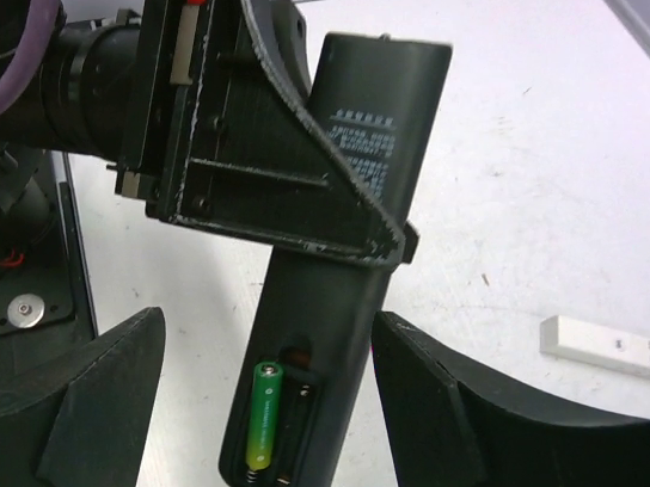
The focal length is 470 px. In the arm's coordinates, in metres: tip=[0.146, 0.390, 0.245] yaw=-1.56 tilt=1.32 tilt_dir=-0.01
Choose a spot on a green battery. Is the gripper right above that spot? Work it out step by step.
Green battery: at (269, 374)
Spot straight below the gripper: (259, 357)
Error right in the picture ≈ 0.003 m
Error up in the picture ≈ -0.010 m
Picture right, in the arm's axes = (cos(yaw), sin(yaw)) = (cos(-1.56), sin(-1.56)) = (0.011, -1.000)
Picture up, in the arm's axes = (-sin(yaw), cos(yaw)) = (1.000, 0.011)
Move = error right × picture right + error up × picture up = 0.003 × (0.011, -1.000) + (-0.010) × (1.000, 0.011) = (-0.010, -0.003) m
Goal = tip + move = (0.146, 0.390) + (-0.010, -0.003) = (0.136, 0.387) m
Distance to move = √((-0.010)² + (-0.003)²) = 0.010 m
Lined up (within 0.02 m)? 0.010 < 0.02, so yes
